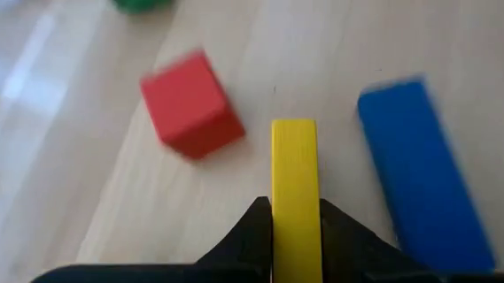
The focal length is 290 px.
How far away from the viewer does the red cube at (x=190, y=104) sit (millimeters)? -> Somewhere near 107 mm.
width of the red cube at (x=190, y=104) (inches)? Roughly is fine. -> 1 in wide.
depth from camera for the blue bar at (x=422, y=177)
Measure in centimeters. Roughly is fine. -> That's 10 cm.
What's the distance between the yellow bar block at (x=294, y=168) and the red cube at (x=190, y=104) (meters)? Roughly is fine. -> Approximately 0.05 m.
